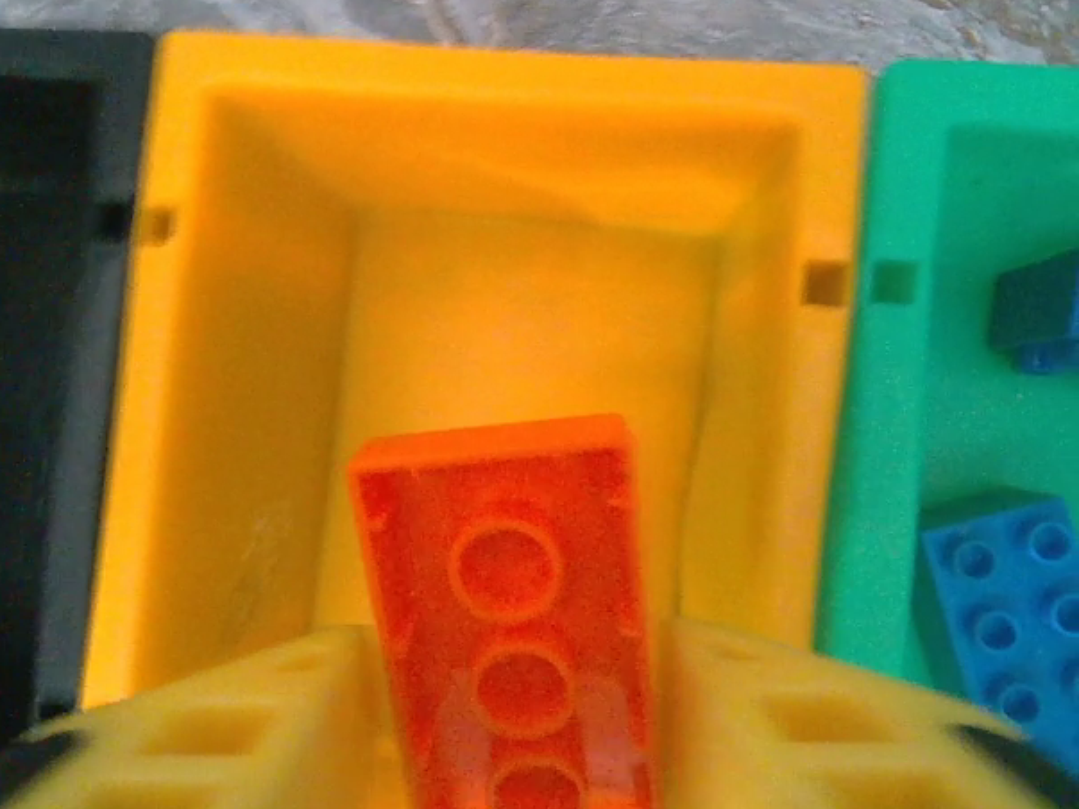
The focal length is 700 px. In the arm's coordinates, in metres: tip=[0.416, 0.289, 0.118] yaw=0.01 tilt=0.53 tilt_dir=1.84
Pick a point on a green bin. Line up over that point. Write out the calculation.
Green bin: at (902, 462)
Where the gripper would land: (516, 655)
Offset right in the picture ≈ 0.056 m
Offset up in the picture ≈ 0.024 m
Picture right, in the arm's axes = (cos(yaw), sin(yaw)) = (cos(0.01), sin(0.01)) = (1.000, 0.010)
Picture up, in the arm's axes = (-sin(yaw), cos(yaw)) = (-0.010, 1.000)
Move = offset right × picture right + offset up × picture up = 0.056 × (1.000, 0.010) + 0.024 × (-0.010, 1.000) = (0.056, 0.025) m
Goal = tip + move = (0.416, 0.289) + (0.056, 0.025) = (0.472, 0.314) m
Length of the move = √(0.056² + 0.025²) = 0.061 m
Lined up already (within 0.02 m)? 0.061 ≥ 0.02, so no
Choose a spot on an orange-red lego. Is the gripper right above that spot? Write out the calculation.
Orange-red lego: at (507, 570)
Where the gripper would land: (516, 655)
Offset right in the picture ≈ 0.001 m
Offset up in the picture ≈ 0.014 m
Picture right, in the arm's axes = (cos(yaw), sin(yaw)) = (cos(0.01), sin(0.01)) = (1.000, 0.010)
Picture up, in the arm's axes = (-sin(yaw), cos(yaw)) = (-0.010, 1.000)
Move = offset right × picture right + offset up × picture up = 0.001 × (1.000, 0.010) + 0.014 × (-0.010, 1.000) = (0.001, 0.014) m
Goal = tip + move = (0.416, 0.289) + (0.001, 0.014) = (0.417, 0.303) m
Length of the move = √(0.001² + 0.014²) = 0.014 m
Lined up (within 0.02 m)? 0.014 < 0.02, so yes
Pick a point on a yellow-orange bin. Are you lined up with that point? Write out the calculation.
Yellow-orange bin: at (256, 319)
Where the gripper would land: (516, 655)
Offset right in the picture ≈ -0.059 m
Offset up in the picture ≈ 0.056 m
Picture right, in the arm's axes = (cos(yaw), sin(yaw)) = (cos(0.01), sin(0.01)) = (1.000, 0.010)
Picture up, in the arm's axes = (-sin(yaw), cos(yaw)) = (-0.010, 1.000)
Move = offset right × picture right + offset up × picture up = -0.059 × (1.000, 0.010) + 0.056 × (-0.010, 1.000) = (-0.060, 0.055) m
Goal = tip + move = (0.416, 0.289) + (-0.060, 0.055) = (0.356, 0.344) m
Length of the move = √((-0.060)² + 0.055²) = 0.081 m
Lined up (within 0.02 m)? 0.081 ≥ 0.02, so no
